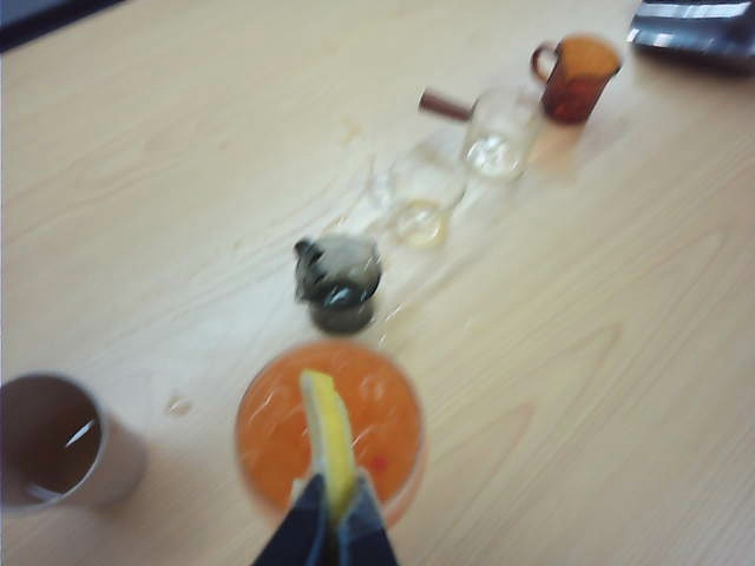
> What gripper opening do I need for the cup at pixel <588, 61> in inches?
3.0 inches
> how far is it the cup at pixel <588, 61> to the lemon slice at pixel <328, 425>
(in inches)
19.2 inches
> Work out how far the cup at pixel <588, 61> is from the camera's viewpoint. (in inches)
19.4 inches
